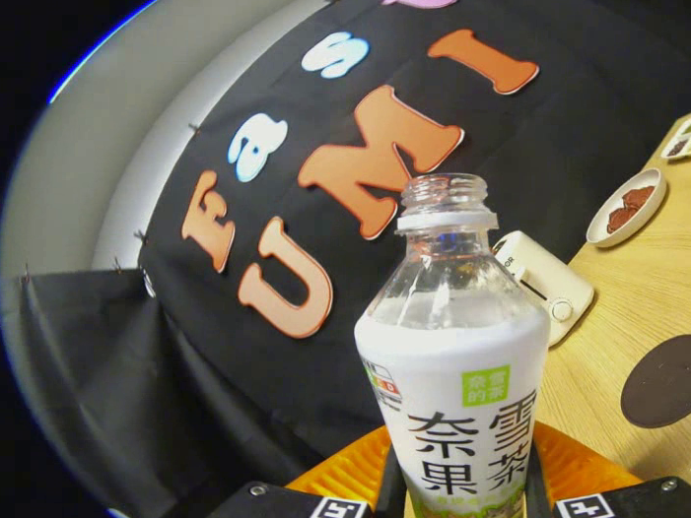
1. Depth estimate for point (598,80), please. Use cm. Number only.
53.3
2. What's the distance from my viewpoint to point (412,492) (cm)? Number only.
9.3
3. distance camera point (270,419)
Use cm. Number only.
89.0
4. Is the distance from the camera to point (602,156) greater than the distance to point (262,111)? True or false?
false
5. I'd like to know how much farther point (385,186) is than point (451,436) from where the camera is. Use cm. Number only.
66.7
